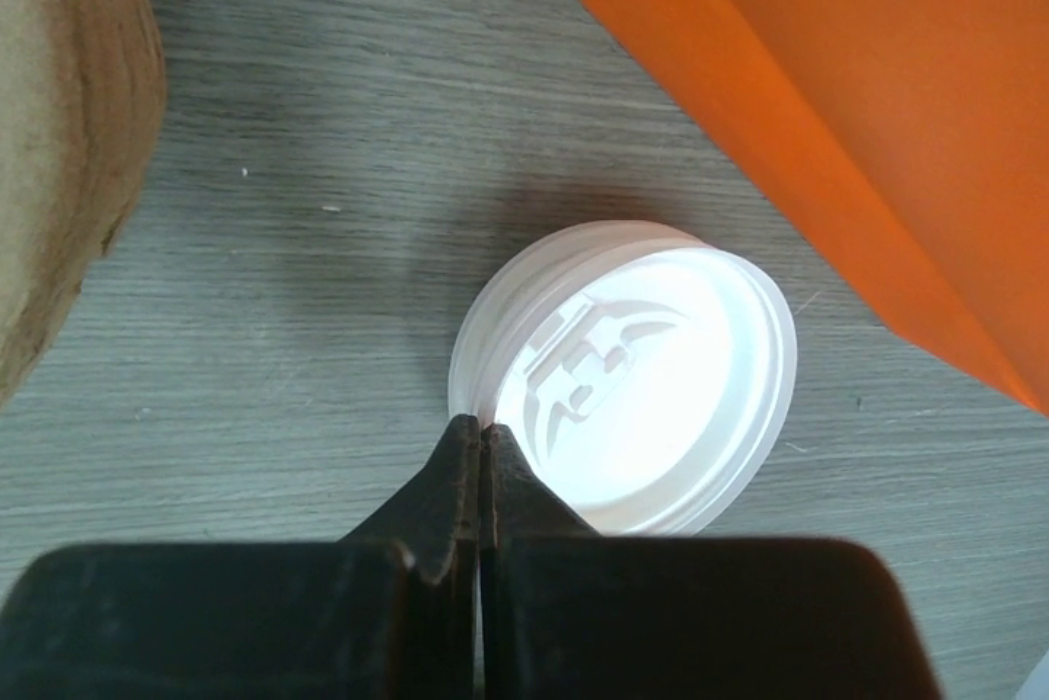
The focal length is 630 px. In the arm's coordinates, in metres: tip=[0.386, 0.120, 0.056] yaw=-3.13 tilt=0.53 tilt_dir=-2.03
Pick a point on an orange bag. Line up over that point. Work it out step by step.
Orange bag: pixel (915, 117)
Where the gripper would land: (457, 386)
Offset right in the picture: about 0.061 m
Offset up in the picture: about 0.071 m
Picture right, in the arm's axes = (cos(yaw), sin(yaw)) = (cos(-3.13), sin(-3.13)) = (-1.000, -0.012)
Picture up, in the arm's axes = (-sin(yaw), cos(yaw)) = (0.012, -1.000)
Move = offset right * picture right + offset up * picture up = 0.061 * (-1.000, -0.012) + 0.071 * (0.012, -1.000) = (-0.060, -0.072) m
New position = tip + move = (0.386, 0.120) + (-0.060, -0.072) = (0.326, 0.048) m
Distance to move = sqrt((-0.060)^2 + (-0.072)^2) = 0.094 m
Lined up already (within 0.02 m)? 0.094 >= 0.02, so no
